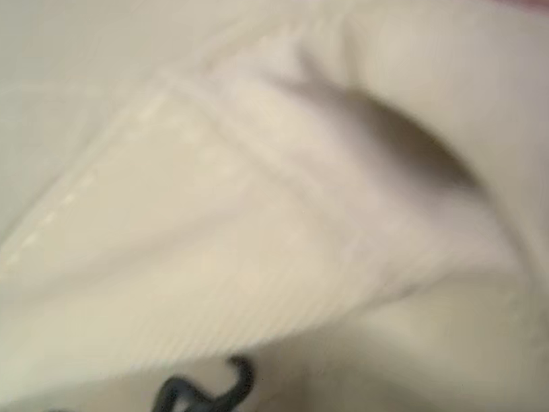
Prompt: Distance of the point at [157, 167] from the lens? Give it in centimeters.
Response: 8 cm.

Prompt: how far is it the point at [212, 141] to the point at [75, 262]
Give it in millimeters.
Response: 32 mm.

